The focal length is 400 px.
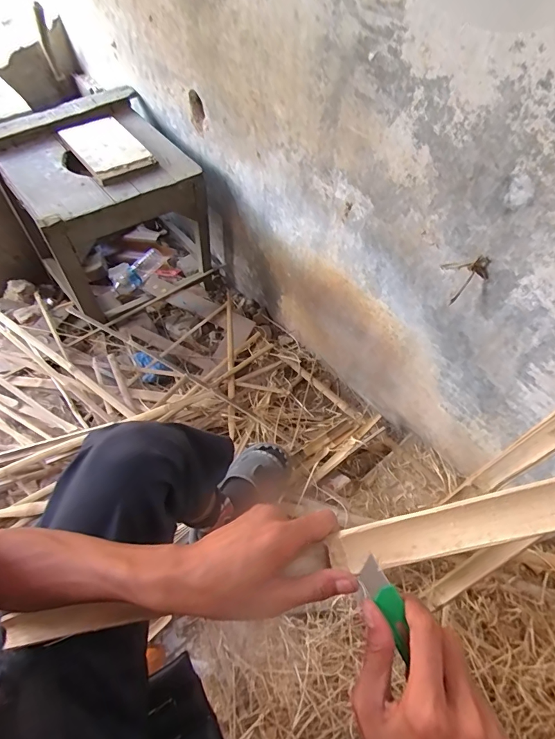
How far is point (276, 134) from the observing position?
2.680ft

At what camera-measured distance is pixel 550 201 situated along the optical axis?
51.7 centimetres

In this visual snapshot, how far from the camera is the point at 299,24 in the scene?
2.130ft

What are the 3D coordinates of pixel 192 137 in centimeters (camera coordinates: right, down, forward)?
(-22.2, -60.5, 103.6)

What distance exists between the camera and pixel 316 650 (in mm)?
762

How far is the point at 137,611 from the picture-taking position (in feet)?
1.248

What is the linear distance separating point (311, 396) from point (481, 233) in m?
0.633

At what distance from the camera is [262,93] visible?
0.789m

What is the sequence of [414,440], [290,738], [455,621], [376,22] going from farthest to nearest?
[414,440] → [455,621] → [290,738] → [376,22]

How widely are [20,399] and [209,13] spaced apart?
97.9 centimetres

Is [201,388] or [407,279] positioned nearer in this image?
[407,279]

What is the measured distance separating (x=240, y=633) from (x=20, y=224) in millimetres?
1203

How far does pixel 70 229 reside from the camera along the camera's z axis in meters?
0.913

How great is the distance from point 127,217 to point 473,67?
759 mm

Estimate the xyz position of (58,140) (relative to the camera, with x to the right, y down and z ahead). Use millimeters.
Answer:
(-561, -585, 1016)

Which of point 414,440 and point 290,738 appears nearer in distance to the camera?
point 290,738

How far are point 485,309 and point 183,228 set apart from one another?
1.098 meters

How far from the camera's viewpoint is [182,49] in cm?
84.0

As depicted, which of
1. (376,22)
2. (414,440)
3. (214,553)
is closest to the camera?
(214,553)

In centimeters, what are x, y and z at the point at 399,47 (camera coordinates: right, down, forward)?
(17.0, -44.9, 55.3)

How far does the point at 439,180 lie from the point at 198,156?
69.8cm

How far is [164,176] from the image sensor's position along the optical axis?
0.991m

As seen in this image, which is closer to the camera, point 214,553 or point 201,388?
point 214,553
